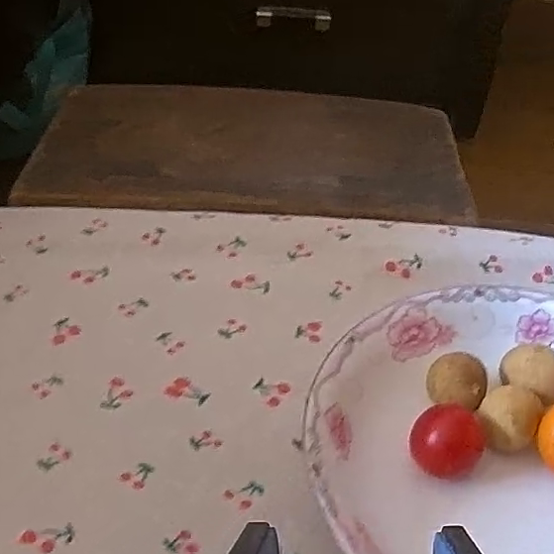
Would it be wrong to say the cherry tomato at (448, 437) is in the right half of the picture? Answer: no
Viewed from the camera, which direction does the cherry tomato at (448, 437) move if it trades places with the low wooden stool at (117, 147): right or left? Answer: left
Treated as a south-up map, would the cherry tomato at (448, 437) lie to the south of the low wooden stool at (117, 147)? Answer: no
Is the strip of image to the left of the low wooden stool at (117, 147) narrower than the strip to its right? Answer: yes
